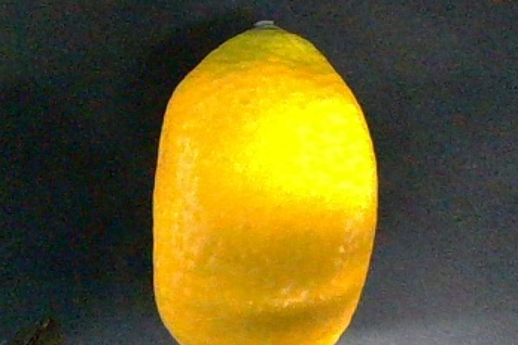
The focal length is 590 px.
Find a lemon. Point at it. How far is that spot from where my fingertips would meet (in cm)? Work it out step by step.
Where the fingertips would meet: at (295, 339), depth ≈ 10.0 cm
Lemon: at (267, 168), depth ≈ 11.6 cm
Ahead = object depth − fingertip depth = 11.6 − 10.0 = 1.6 cm
Right of the fingertips ≈ -0.4 cm
Down from the fingertips ≈ -3.0 cm
Total distance = √(ahead² + right² + down²) = √(1.6² + (-0.4)² + (-3.0)²) = 3.4 cm
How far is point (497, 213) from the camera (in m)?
0.17
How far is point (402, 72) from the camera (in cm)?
17.1
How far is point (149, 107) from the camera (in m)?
0.17
